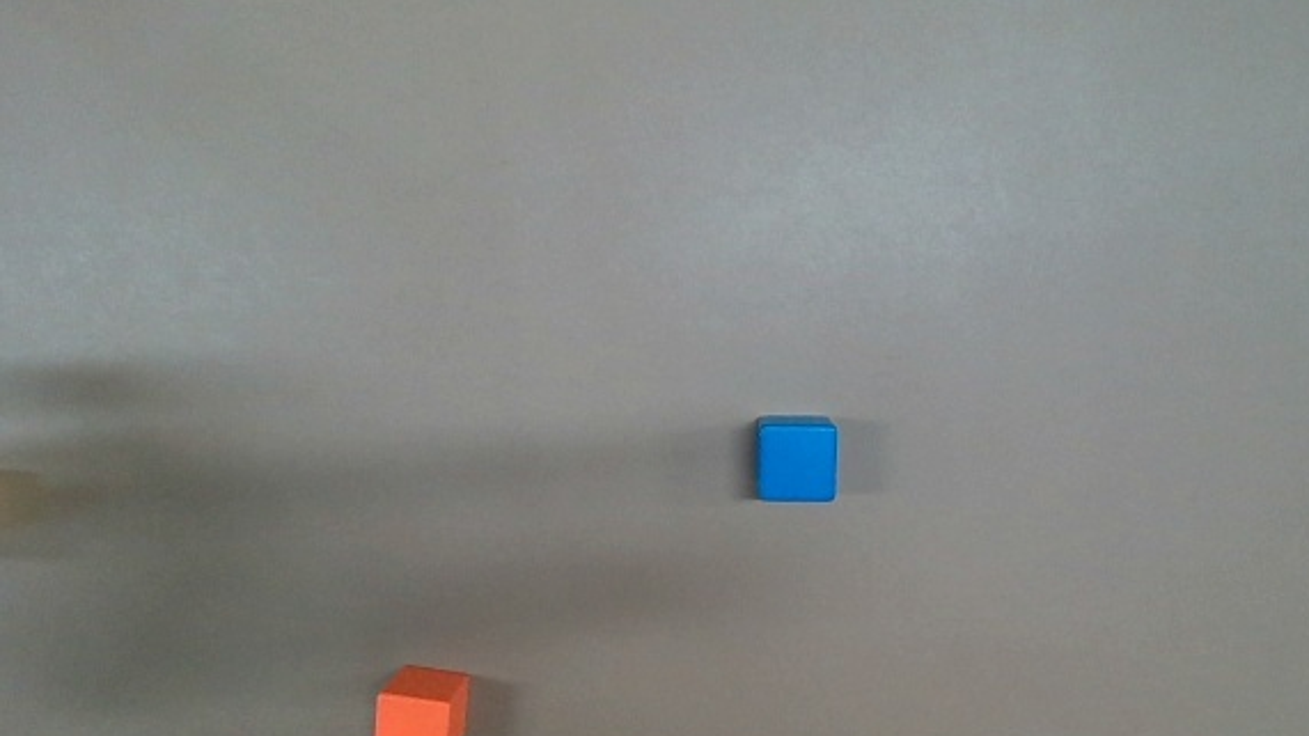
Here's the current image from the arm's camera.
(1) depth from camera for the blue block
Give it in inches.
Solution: 22.2 in
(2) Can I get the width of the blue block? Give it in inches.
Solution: 2.0 in
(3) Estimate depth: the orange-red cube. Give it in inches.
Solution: 23.6 in
